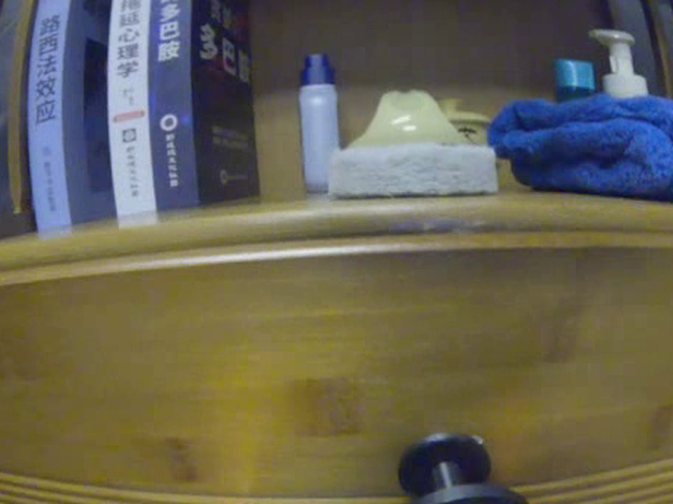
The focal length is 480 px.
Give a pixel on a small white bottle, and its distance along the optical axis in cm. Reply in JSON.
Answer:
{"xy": [317, 123], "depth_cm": 37.7}

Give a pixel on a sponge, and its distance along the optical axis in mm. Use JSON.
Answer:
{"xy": [412, 170], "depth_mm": 186}

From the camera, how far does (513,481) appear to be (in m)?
0.12

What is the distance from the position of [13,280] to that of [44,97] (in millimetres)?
250

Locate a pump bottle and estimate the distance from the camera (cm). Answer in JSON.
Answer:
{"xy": [619, 65], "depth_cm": 36.5}

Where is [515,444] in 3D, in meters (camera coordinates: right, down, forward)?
(0.053, 0.064, 0.124)

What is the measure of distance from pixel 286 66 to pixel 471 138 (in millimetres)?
231

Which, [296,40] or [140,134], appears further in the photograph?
[296,40]

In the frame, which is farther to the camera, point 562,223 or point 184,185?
point 184,185

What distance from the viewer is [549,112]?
0.799 feet

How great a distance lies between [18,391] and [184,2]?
327 millimetres

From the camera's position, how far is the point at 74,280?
125 mm

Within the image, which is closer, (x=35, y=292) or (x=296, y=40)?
(x=35, y=292)

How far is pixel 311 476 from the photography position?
0.419 ft

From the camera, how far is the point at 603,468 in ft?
0.40

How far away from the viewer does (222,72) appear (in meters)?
0.38

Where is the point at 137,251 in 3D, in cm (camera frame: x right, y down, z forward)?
(-5.8, -0.2, 13.2)

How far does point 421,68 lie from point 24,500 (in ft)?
1.67

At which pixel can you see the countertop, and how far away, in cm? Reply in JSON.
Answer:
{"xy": [381, 219], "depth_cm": 12.7}

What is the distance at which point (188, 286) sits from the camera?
4.85 inches

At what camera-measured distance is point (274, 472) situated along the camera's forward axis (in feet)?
0.42
